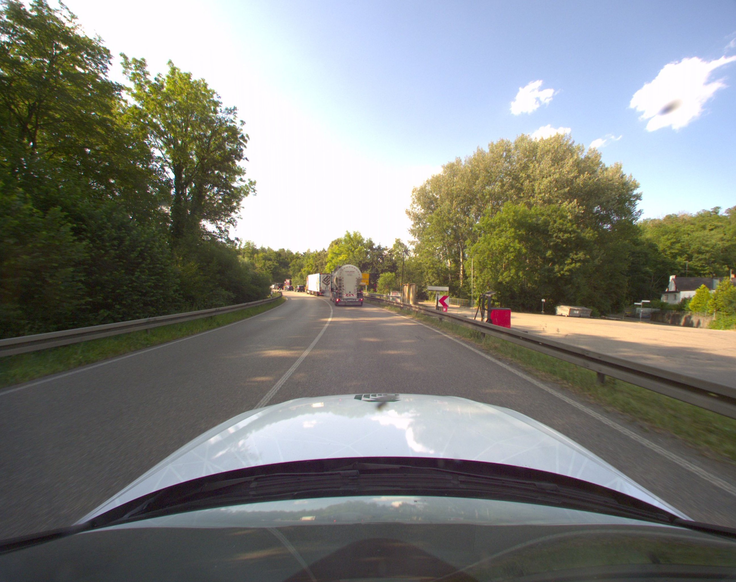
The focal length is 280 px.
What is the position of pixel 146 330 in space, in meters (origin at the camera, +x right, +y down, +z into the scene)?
(-6.76, 1.21, 8.21)

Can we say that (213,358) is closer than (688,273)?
Yes

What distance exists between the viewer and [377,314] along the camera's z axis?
56.7ft

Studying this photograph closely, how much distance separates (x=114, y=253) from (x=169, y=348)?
165 inches

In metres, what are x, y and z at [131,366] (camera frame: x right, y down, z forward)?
(-4.96, 1.56, 5.66)

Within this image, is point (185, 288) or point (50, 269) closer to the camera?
point (50, 269)

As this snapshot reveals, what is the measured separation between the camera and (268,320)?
13770mm

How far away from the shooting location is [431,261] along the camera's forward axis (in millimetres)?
47507

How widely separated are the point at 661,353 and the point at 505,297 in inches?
1169

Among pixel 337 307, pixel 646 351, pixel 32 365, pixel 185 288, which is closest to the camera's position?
pixel 32 365

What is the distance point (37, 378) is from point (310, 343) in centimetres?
511

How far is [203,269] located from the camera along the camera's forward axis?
19.8 meters

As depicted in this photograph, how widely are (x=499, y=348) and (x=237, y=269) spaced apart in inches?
719

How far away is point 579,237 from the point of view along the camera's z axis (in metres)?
36.7

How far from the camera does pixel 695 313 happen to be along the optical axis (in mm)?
40998

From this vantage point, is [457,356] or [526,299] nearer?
[457,356]

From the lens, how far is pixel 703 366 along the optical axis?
28.1 feet

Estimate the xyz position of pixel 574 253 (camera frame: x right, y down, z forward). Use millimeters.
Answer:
(26797, -4639, 36635)

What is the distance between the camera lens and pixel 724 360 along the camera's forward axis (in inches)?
376

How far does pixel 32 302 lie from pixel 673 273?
11791 centimetres

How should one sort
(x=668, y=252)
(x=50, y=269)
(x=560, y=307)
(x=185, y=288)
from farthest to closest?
(x=668, y=252) → (x=560, y=307) → (x=185, y=288) → (x=50, y=269)

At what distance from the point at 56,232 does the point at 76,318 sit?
8.69ft

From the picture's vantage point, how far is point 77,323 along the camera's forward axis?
794cm
